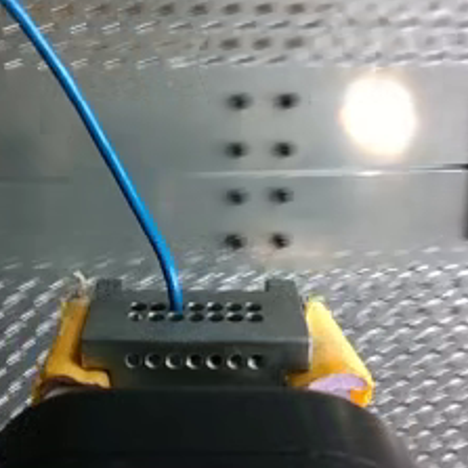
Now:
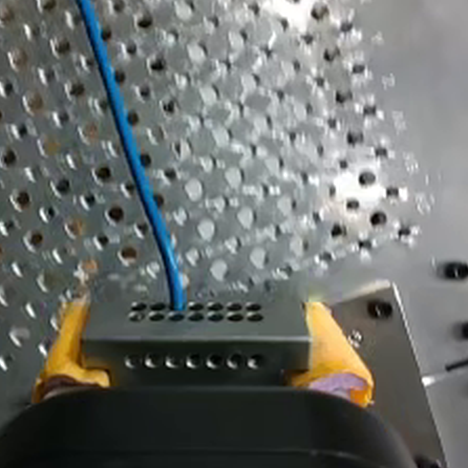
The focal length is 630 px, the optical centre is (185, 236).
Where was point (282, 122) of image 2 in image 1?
out of view
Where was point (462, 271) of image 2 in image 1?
out of view
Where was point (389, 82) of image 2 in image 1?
out of view
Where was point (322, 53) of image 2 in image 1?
out of view
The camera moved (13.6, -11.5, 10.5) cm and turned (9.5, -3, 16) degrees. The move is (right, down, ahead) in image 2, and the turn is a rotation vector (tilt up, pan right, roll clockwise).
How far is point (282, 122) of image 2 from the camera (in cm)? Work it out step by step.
In image 1: out of view, so can't triangulate
Depth ≈ 30.0 cm
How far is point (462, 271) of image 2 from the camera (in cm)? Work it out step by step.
In image 1: out of view, so can't triangulate
Depth ≈ 30.9 cm
